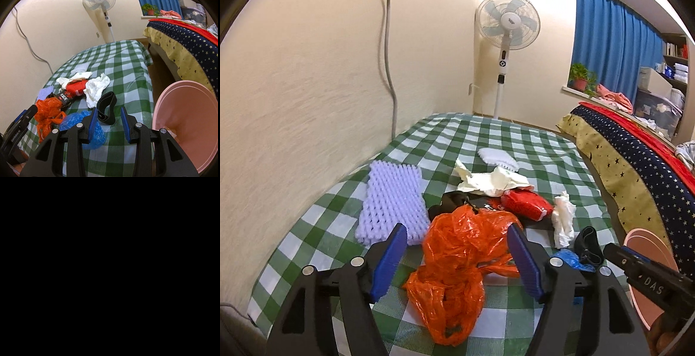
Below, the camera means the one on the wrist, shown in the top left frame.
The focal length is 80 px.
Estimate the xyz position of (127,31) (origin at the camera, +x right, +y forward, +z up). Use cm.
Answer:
(31.6, 117.1, 99.5)

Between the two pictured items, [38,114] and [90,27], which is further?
[90,27]

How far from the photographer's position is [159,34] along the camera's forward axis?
461mm

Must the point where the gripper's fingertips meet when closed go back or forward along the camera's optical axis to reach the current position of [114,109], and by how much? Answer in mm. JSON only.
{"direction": "forward", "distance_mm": 36}

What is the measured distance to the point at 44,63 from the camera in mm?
349

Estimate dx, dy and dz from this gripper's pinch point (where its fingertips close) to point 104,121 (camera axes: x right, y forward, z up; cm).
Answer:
(-0.9, 0.8, -1.8)

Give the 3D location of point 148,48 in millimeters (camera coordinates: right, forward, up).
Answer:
(576, 1012, 599)

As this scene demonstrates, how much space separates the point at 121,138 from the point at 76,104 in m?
0.15

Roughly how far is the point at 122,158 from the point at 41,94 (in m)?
0.35

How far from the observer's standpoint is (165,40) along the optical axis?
0.40m

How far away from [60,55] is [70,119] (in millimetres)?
508

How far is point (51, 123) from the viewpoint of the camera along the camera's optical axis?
0.17 metres

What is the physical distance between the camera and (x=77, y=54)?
0.53m

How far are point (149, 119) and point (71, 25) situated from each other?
2.806ft

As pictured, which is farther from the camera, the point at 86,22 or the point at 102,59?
the point at 86,22

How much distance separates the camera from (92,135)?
7.8 centimetres

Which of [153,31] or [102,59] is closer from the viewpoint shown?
[102,59]

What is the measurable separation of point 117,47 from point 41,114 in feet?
1.42

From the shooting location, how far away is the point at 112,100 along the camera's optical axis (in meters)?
0.16

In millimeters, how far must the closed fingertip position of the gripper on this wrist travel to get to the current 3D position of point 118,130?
38

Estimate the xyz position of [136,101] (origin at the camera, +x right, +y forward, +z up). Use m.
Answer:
(0.054, 0.157, -0.023)

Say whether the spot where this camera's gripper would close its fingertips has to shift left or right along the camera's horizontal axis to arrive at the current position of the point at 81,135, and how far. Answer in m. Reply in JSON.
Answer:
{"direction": "left", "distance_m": 0.027}

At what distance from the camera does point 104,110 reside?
0.562ft

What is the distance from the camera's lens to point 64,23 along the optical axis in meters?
0.45

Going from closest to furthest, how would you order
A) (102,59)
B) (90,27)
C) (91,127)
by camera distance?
(91,127)
(102,59)
(90,27)

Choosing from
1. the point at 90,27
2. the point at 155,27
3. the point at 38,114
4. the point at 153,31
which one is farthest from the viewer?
the point at 90,27

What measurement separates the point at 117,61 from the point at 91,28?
3.220 feet
